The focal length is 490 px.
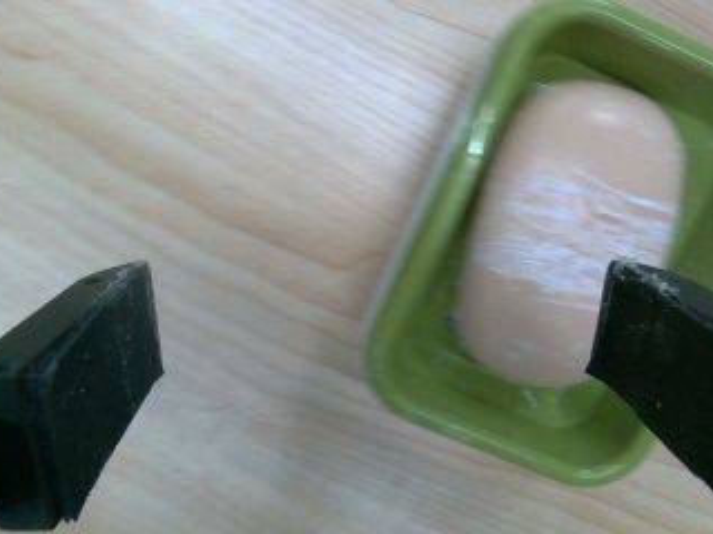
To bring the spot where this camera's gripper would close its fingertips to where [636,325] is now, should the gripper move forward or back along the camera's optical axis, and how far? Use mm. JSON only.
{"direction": "back", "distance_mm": 31}

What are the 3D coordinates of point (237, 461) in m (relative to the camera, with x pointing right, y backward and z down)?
(-0.045, -0.182, 0.074)

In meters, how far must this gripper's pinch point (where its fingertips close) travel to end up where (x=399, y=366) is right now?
0.046

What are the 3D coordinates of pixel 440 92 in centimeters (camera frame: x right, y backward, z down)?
(2.8, -16.3, -5.9)

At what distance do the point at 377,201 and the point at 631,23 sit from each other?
0.288 feet

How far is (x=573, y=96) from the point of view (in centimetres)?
13.6

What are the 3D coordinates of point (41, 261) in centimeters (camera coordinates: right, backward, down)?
(-11.3, -17.0, -0.2)

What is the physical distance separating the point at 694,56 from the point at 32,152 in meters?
0.208

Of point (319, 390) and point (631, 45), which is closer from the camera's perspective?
point (631, 45)

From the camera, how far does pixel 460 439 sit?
0.141m

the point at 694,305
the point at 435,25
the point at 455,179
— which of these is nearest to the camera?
the point at 694,305

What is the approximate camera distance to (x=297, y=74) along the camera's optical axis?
16.3cm

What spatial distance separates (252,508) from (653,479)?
15.3 cm

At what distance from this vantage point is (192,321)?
0.175 meters

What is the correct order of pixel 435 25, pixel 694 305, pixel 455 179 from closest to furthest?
pixel 694 305 < pixel 455 179 < pixel 435 25

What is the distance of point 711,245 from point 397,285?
10.0 centimetres

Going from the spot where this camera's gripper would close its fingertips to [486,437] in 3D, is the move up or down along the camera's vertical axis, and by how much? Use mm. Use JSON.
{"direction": "down", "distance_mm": 43}

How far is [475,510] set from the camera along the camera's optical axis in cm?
18.2

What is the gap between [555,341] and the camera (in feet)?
0.457

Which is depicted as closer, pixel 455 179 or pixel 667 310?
pixel 667 310

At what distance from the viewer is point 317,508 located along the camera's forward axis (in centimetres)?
18.3

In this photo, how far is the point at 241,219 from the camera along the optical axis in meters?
0.170

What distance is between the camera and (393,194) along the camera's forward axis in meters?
0.167

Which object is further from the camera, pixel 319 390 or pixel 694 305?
pixel 319 390

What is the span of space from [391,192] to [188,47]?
3.30 inches

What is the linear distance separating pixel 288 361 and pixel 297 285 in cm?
2.8

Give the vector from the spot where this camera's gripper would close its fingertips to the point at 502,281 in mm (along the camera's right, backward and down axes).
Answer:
(34, -25, -2)
